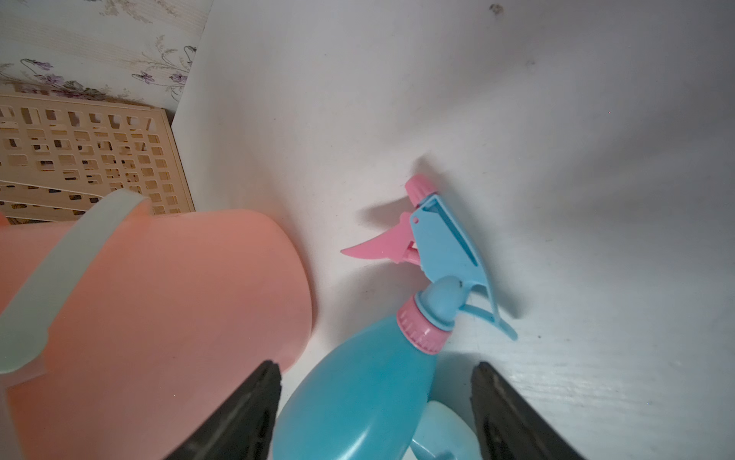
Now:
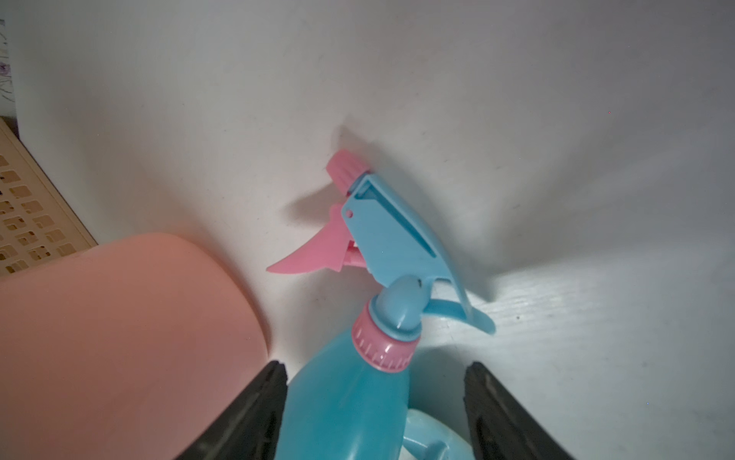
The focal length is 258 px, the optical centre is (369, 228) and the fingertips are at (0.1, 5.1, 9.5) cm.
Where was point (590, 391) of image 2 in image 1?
[599, 422]
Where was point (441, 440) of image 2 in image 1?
[450, 450]
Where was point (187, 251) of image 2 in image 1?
[272, 230]
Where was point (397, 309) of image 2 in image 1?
[438, 301]
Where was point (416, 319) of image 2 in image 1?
[452, 314]
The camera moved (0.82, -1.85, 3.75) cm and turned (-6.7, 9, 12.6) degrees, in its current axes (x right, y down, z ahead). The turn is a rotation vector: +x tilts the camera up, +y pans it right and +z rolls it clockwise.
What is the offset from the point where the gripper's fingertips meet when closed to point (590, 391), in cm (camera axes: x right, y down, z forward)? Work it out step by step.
Same point in image 1: (599, 422)
Lens distortion: small
Without the rotation = (599, 422) rotated by (6.7, -9, -12.6) degrees = (550, 320)
Disparity in y = 320 - 391 = -71 px
Pixels from centre = 320 - 228 = 92 px
Depth = (focal length * move down - pixels from centre * move ahead) / disparity = (258 * (-1.85) - 92 * 3.75) / (-71) = (-477.3 - 345) / (-71) = -822.3 / (-71) = 11.6 cm
Right of the camera ≈ 9.9 cm
Down from the camera ≈ 6.9 cm
Offset = (right, down, depth) - fingertips = (9.9, 6.9, 11.6) - (0.1, 5.1, 9.5) = (9.8, 1.8, 2.1) cm
Between the fingers? no
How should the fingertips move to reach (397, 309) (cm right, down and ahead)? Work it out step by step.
Same point in image 1: (438, 301)
Lens distortion: small
Without the rotation = (438, 301) rotated by (6.7, -9, -12.6) degrees = (405, 256)
Disparity in y = 256 - 309 = -53 px
Pixels from centre = 256 - 228 = 28 px
Depth = (focal length * move down - pixels from centre * move ahead) / disparity = (258 * (-1.85) - 28 * 3.75) / (-53) = (-477.3 - 105) / (-53) = -582.3 / (-53) = 11.0 cm
Right of the camera ≈ 1.2 cm
Down from the camera ≈ 3.2 cm
Offset = (right, down, depth) - fingertips = (1.2, 3.2, 11.0) - (0.1, 5.1, 9.5) = (1.1, -1.9, 1.5) cm
Between the fingers? no
